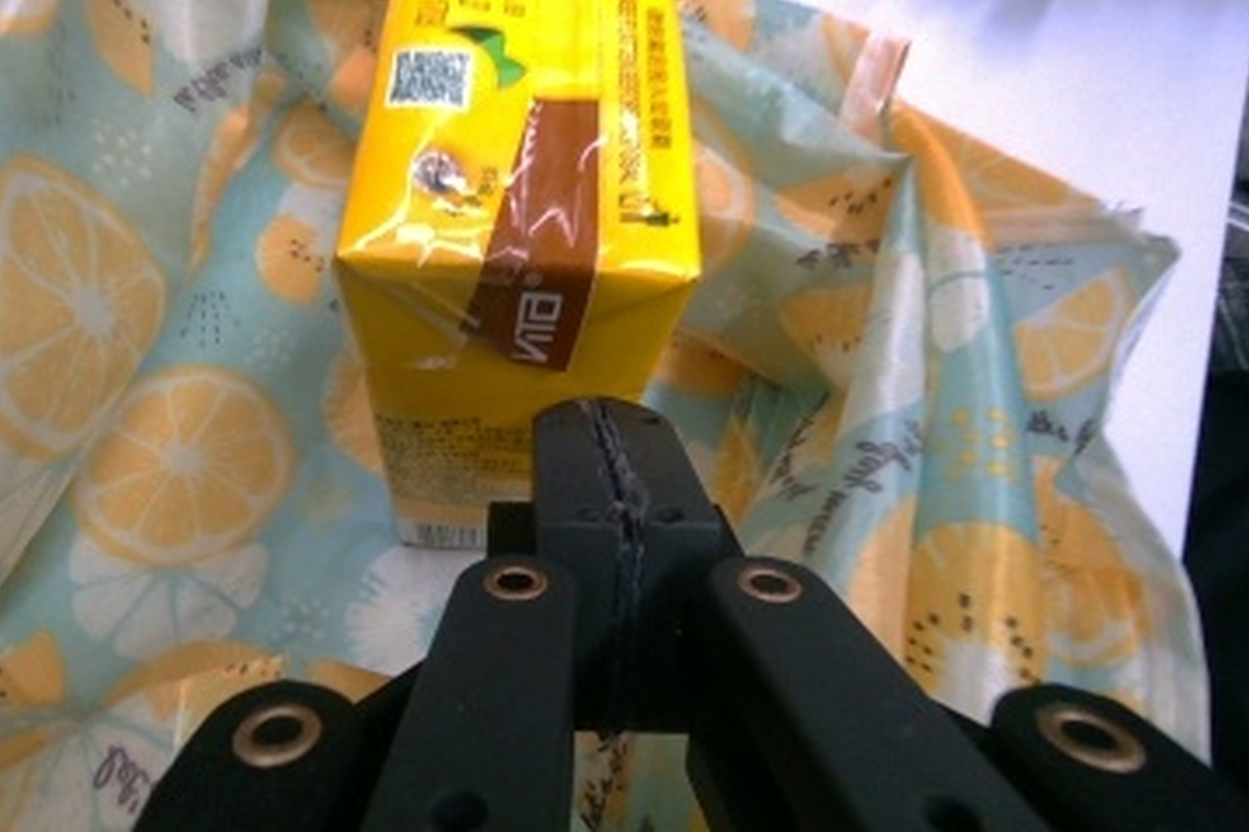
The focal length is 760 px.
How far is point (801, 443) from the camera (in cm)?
17.4
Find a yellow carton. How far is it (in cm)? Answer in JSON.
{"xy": [516, 269], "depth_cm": 9.7}
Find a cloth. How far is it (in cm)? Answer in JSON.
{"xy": [95, 544], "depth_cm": 16.8}
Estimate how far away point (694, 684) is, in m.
0.078
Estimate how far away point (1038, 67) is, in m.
0.268
